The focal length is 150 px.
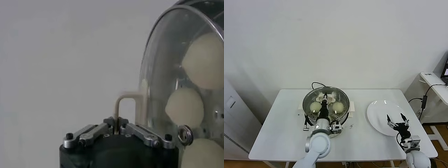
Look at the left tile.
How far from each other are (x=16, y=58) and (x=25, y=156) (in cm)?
35.2

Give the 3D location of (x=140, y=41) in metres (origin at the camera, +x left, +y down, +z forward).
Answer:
(-0.097, -0.146, 0.523)

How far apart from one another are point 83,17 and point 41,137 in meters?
0.45

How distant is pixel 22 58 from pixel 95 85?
0.28 m

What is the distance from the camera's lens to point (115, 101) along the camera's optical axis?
53.0 centimetres

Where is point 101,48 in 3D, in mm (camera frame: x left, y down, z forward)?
(35, -121, 516)

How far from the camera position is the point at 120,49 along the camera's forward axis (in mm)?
520

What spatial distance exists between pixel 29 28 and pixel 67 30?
0.446ft

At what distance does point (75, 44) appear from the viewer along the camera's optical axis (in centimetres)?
51.1

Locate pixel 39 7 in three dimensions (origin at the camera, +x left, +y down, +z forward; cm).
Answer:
(25.2, -26.7, 50.9)

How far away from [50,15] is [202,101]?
1.696 ft

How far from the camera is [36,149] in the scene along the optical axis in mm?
529

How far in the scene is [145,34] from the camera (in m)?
0.52

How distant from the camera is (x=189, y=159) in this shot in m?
0.23

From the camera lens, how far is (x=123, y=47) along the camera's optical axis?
521mm

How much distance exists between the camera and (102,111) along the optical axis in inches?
20.86

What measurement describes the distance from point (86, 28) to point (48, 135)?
40.0cm

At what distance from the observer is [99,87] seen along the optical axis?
20.62 inches
